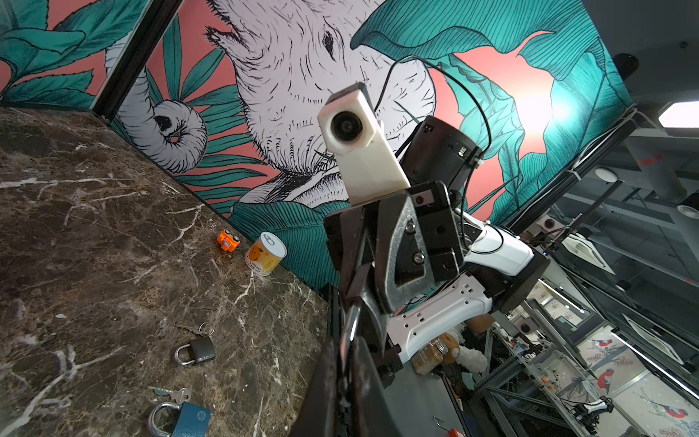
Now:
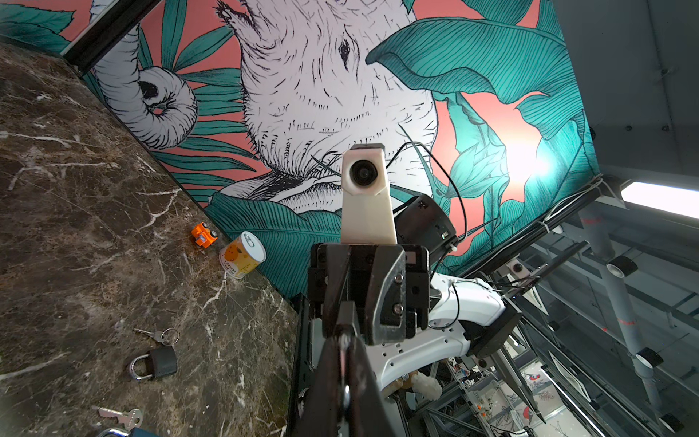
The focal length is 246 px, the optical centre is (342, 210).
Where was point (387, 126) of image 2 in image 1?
[383, 105]
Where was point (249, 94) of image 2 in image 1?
[248, 105]
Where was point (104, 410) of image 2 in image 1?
[158, 390]
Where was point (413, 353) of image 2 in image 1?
[435, 319]
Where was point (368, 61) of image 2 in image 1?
[353, 46]
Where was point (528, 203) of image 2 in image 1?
[551, 153]
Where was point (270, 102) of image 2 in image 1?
[268, 108]
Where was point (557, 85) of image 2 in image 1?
[562, 18]
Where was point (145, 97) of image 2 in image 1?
[162, 130]
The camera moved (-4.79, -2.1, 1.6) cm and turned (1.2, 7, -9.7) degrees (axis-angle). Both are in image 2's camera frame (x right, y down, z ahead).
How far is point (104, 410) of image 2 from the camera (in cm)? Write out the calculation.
Same point in image 1: (158, 390)
Lens distortion: small, but non-square pixels can throw off triangulation
Estimated depth ≈ 23.7 cm
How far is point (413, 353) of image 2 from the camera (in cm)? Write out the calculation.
Same point in image 1: (435, 319)
Lens distortion: small, but non-square pixels can throw off triangulation
Estimated depth ≈ 41.7 cm
